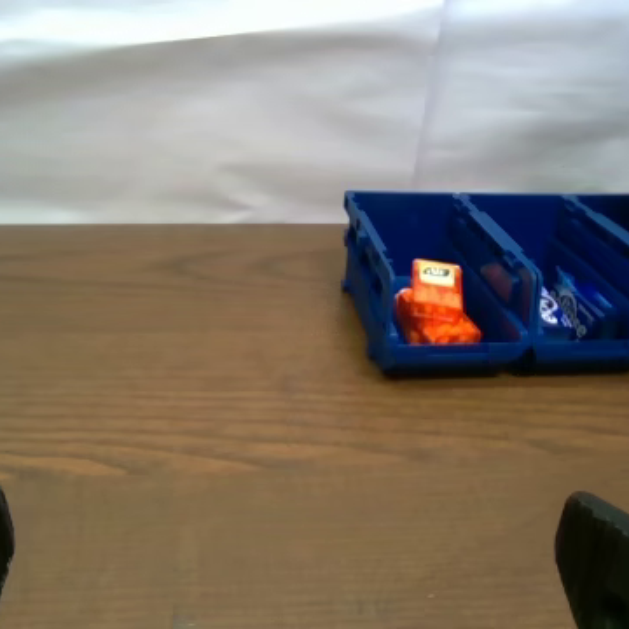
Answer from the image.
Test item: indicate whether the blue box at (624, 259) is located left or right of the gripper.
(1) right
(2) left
(1) right
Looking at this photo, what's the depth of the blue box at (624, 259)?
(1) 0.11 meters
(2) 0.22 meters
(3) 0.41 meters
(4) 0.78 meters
(3) 0.41 meters
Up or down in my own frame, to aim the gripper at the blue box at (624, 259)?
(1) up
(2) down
(2) down
